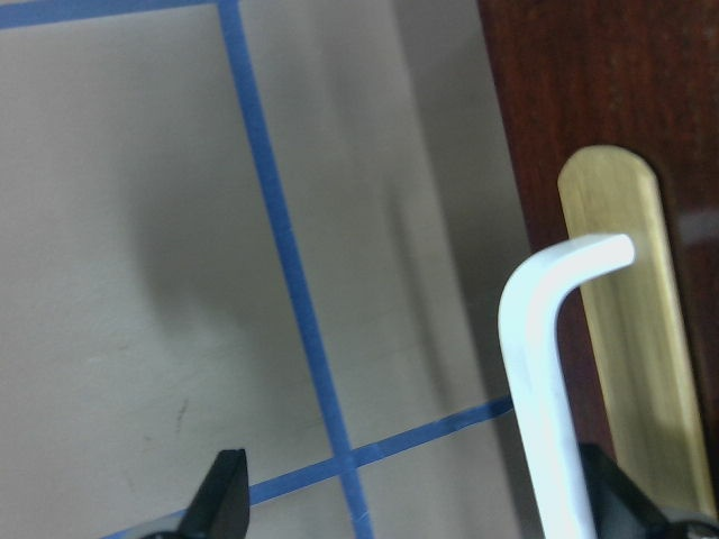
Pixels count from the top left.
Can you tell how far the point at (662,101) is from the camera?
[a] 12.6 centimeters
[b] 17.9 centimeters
[a]
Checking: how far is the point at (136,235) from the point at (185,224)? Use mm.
22 millimeters
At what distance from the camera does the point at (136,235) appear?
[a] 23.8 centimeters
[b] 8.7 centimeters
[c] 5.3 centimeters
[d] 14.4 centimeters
[a]
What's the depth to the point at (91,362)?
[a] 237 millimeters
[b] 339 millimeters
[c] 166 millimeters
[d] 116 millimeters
[a]
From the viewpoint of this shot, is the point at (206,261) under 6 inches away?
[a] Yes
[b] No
[b]
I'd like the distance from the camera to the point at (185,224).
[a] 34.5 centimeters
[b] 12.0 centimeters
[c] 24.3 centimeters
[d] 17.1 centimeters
[c]
